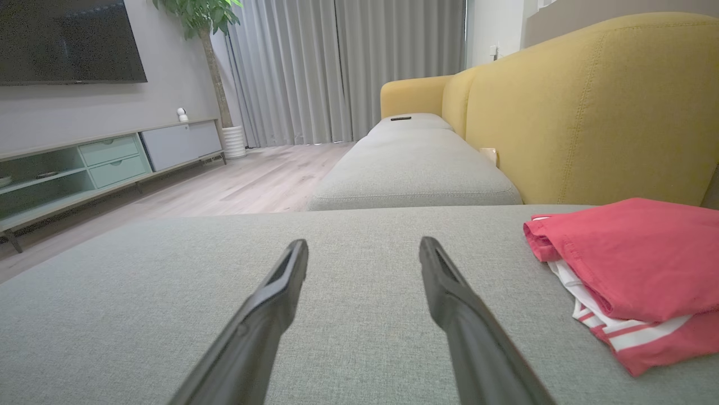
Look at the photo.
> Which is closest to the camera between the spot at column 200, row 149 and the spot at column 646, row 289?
spot at column 646, row 289
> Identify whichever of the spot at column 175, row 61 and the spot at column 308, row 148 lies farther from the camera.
spot at column 308, row 148
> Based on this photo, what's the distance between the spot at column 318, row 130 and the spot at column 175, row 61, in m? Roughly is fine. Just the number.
1.8
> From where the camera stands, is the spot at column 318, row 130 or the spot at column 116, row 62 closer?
spot at column 116, row 62
